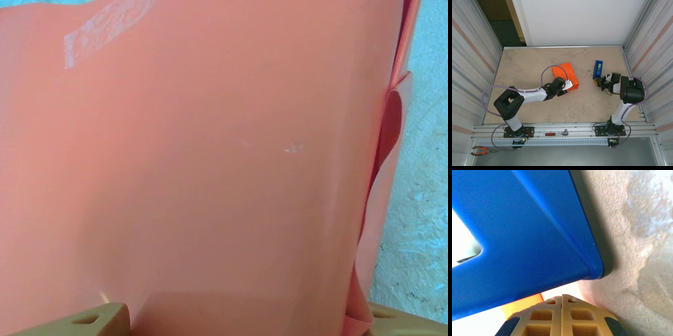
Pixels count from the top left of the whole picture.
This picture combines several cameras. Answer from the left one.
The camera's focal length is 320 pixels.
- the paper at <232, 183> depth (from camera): 87 millimeters
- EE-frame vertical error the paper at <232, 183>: Up: 37 millimeters
